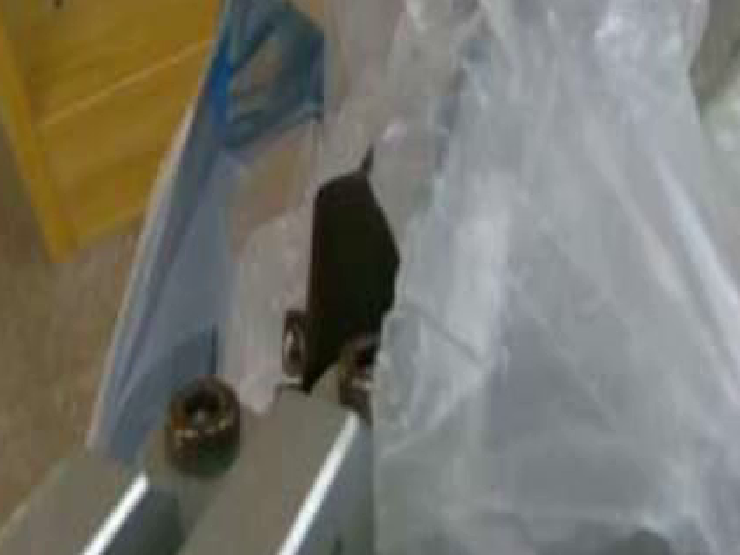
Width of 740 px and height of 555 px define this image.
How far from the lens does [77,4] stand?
0.474 m

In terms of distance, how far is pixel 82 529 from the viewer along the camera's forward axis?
0.082m

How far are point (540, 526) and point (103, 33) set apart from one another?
432 millimetres

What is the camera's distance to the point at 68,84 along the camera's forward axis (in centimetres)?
45.0

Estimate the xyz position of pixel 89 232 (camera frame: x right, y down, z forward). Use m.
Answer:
(-0.164, -0.021, 0.497)

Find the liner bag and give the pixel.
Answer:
(540, 112)

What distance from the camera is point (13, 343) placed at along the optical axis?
480 millimetres

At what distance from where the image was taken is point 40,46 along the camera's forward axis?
46.1cm

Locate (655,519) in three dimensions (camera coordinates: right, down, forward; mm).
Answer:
(27, 17, 83)

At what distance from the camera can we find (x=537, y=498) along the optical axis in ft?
0.284

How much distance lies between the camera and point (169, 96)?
0.471 m

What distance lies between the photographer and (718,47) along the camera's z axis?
10.9cm
